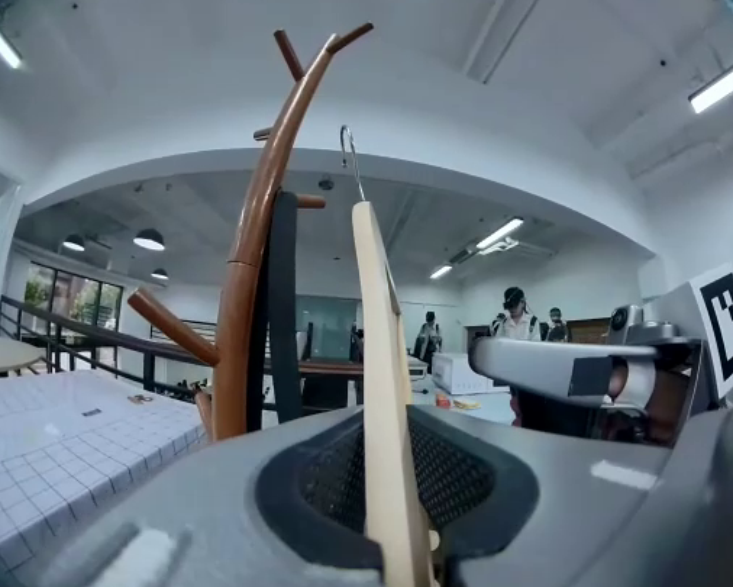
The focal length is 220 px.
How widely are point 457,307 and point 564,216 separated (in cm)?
437.8

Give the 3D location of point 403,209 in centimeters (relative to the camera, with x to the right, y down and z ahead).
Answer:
(61.5, -144.0, 355.9)

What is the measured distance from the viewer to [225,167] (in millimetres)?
1202

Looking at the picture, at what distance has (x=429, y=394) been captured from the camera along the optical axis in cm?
132.2

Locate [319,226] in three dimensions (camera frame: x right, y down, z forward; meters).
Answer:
(-0.935, -1.316, 4.204)

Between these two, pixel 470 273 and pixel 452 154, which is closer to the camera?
pixel 452 154

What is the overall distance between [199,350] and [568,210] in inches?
82.85

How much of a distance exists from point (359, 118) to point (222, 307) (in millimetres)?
1507

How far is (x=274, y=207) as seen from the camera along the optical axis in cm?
21.0

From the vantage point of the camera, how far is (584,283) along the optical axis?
2711 millimetres

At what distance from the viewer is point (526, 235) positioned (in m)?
3.245

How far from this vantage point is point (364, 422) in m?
0.092

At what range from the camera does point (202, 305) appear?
500.8 cm

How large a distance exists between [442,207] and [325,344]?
4.008 metres

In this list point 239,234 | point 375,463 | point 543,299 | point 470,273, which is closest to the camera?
point 375,463

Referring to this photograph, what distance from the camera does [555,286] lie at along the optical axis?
326.6cm

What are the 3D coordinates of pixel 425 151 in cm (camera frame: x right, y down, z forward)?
(33.8, -85.7, 115.4)

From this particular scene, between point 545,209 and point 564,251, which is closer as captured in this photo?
point 545,209

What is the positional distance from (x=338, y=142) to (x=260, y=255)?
4.073 ft

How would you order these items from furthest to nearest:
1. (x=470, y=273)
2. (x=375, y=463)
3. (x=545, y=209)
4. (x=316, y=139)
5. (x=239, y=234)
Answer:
(x=470, y=273), (x=545, y=209), (x=316, y=139), (x=239, y=234), (x=375, y=463)

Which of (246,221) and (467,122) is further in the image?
(467,122)

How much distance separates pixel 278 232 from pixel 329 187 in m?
2.520

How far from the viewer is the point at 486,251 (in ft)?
12.299
